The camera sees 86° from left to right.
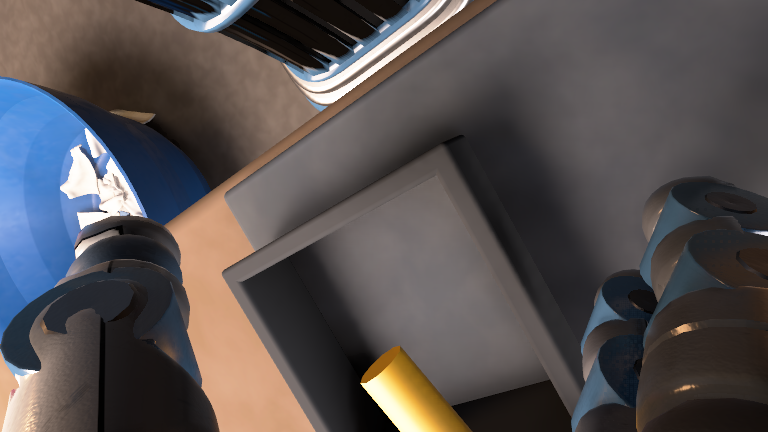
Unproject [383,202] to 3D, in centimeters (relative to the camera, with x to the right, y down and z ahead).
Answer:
(0.0, -0.4, 13.6)

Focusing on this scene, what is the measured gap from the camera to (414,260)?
0.574 ft

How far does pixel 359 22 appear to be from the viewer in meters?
0.688

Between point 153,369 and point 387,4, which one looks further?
point 387,4

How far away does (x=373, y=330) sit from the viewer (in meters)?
0.191

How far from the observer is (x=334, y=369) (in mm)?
188

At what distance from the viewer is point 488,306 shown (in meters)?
0.169

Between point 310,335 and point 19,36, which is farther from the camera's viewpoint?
point 19,36

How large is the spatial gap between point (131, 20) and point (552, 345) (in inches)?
58.63

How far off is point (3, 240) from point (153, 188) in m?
0.788

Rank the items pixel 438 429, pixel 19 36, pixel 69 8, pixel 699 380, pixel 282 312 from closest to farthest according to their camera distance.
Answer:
pixel 699 380
pixel 438 429
pixel 282 312
pixel 69 8
pixel 19 36

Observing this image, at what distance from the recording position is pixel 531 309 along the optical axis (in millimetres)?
127

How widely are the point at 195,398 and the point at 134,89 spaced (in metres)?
1.489

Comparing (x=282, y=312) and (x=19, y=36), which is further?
(x=19, y=36)

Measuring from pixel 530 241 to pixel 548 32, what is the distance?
0.073 m

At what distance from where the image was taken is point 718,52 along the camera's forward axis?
0.404ft

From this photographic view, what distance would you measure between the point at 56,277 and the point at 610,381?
1733mm

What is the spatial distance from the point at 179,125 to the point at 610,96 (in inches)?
52.90

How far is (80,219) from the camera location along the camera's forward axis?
4.688ft

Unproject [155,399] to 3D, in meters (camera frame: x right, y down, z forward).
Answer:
(-0.033, 0.027, 0.060)

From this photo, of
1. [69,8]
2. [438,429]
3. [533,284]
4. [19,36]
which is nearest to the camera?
[438,429]

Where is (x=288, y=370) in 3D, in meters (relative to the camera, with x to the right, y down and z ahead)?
(-0.039, 0.064, 0.169)

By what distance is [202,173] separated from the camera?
1.274 m
